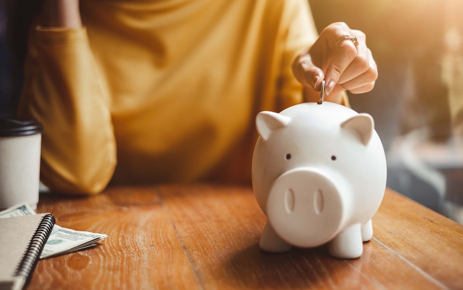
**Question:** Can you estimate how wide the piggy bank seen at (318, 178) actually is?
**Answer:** It measures about 134 mm.

